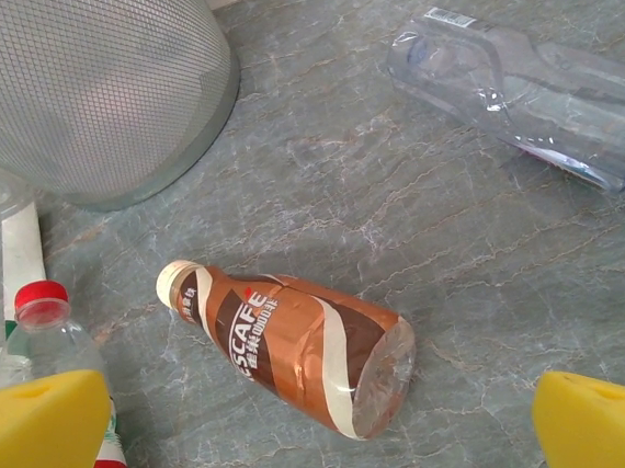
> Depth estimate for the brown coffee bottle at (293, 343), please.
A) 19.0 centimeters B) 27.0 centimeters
A) 19.0 centimeters
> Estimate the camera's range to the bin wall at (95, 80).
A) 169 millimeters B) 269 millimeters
B) 269 millimeters
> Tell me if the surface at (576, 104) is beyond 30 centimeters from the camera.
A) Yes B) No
B) No
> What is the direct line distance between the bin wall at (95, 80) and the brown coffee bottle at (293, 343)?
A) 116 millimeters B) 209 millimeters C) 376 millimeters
B) 209 millimeters
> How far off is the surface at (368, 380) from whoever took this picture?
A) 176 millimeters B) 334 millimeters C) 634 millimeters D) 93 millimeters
A) 176 millimeters
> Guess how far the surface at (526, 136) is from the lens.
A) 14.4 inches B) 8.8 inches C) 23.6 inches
B) 8.8 inches
